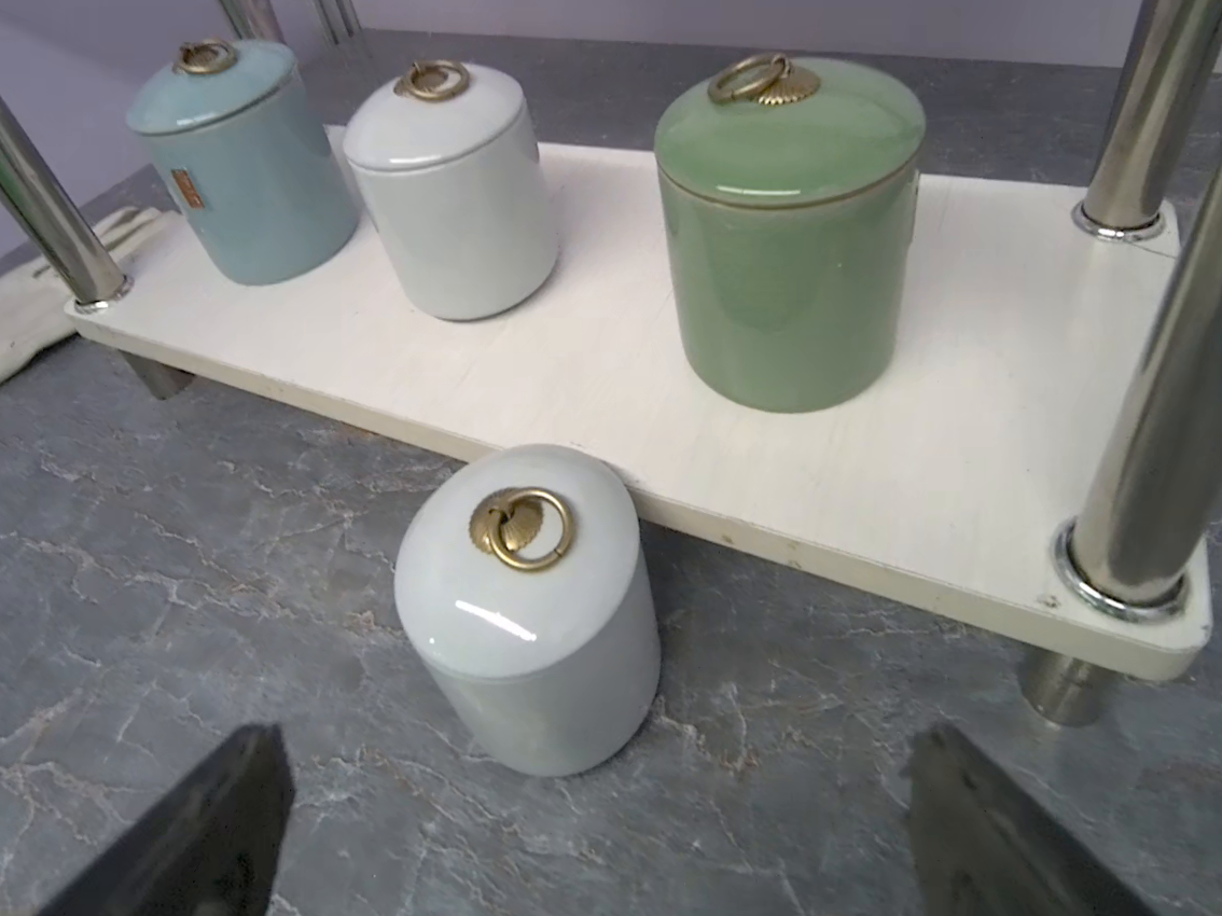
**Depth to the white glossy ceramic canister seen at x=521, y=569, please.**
That's 20 centimeters.

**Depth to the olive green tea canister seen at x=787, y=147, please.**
That's 20 centimeters.

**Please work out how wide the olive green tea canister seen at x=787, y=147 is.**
Probably around 7 centimeters.

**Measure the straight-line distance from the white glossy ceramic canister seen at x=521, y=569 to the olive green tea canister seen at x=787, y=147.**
Approximately 13 centimeters.

